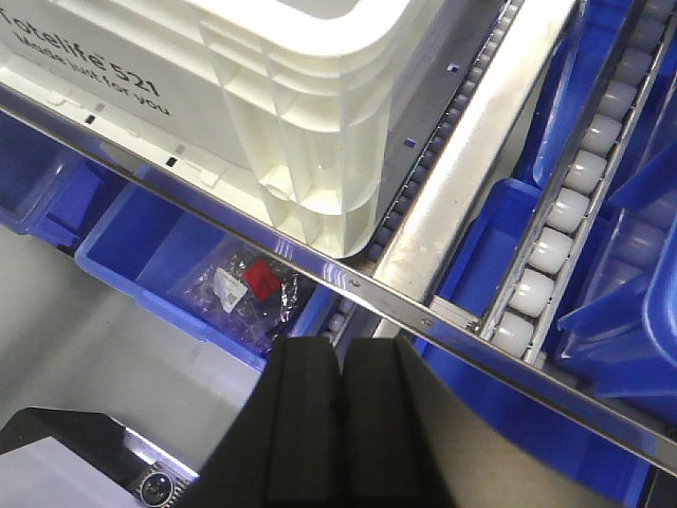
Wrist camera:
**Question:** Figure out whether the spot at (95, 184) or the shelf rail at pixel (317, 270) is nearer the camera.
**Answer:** the shelf rail at pixel (317, 270)

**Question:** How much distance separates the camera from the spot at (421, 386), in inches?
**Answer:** 3.6 in

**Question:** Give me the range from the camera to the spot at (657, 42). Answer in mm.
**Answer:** 396 mm

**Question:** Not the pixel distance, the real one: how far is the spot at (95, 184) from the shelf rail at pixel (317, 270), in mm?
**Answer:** 752 mm

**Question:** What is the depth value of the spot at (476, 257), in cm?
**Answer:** 87.5 cm

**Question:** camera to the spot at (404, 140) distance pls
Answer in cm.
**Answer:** 38.0 cm

